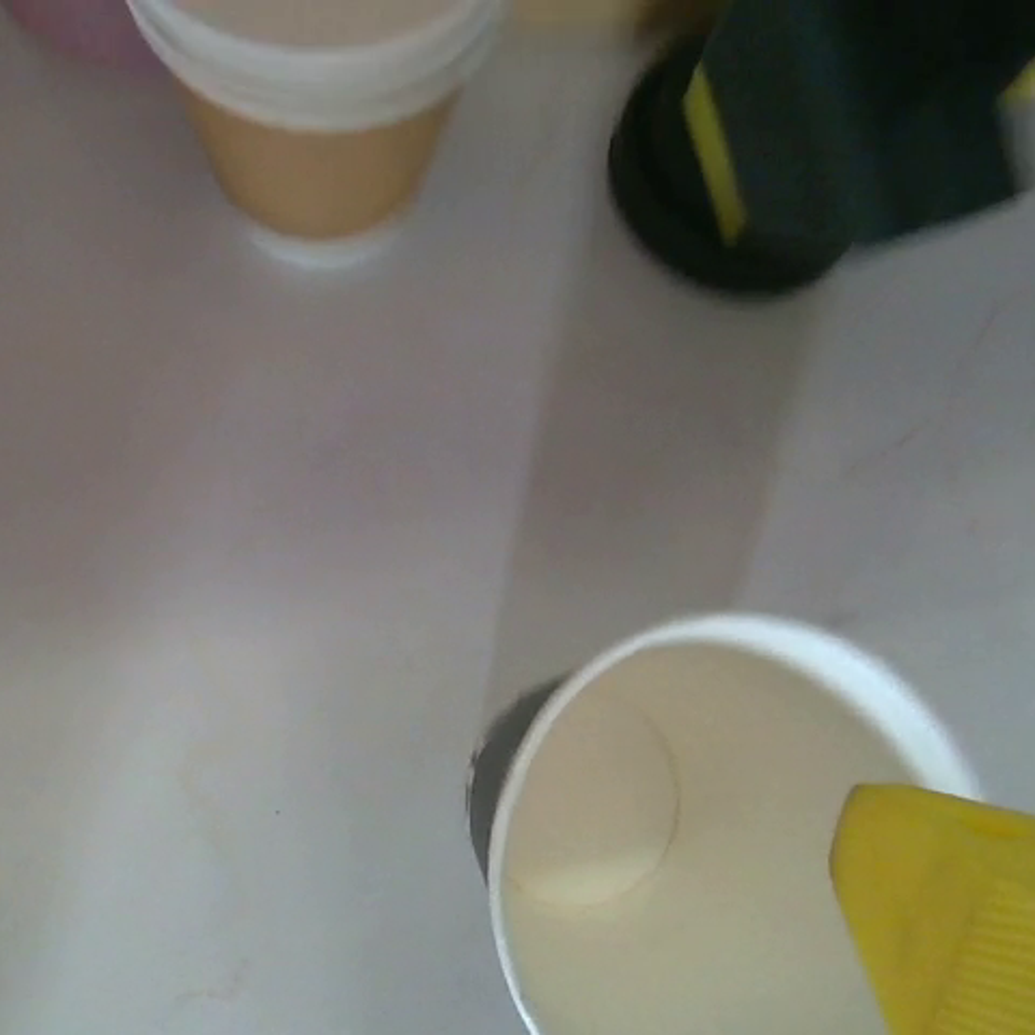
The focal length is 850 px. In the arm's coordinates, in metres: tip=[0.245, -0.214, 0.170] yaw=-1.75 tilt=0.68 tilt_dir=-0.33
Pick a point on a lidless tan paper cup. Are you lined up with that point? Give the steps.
Lidless tan paper cup: pixel (658, 792)
Going straight down, the gripper lands at: (343, 758)
Offset right in the image ≈ 0.093 m
Offset up in the image ≈ -0.012 m
Image right, in the arm's axes = (cos(yaw), sin(yaw)) = (cos(-1.75), sin(-1.75)) = (-0.178, -0.984)
Image up, in the arm's axes = (-sin(yaw), cos(yaw)) = (0.984, -0.178)
Move = offset right × image right + offset up × image up = 0.093 × (-0.178, -0.984) + (-0.012) × (0.984, -0.178) = (-0.028, -0.089) m
Target = tip + move = (0.245, -0.214) + (-0.028, -0.089) = (0.217, -0.303) m
Distance to move = √((-0.028)² + (-0.089)²) = 0.093 m
Lined up (within 0.02 m)? 0.093 ≥ 0.02, so no
